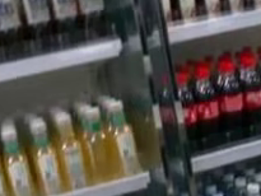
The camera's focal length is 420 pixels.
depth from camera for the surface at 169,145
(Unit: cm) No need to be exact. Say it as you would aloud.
One hundred six centimetres.
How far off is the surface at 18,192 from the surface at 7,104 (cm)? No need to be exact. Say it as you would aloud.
Thirty-seven centimetres.
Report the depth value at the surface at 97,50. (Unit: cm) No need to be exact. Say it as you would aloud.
One hundred seven centimetres.
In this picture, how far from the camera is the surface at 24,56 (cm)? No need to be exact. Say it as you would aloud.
One hundred six centimetres.
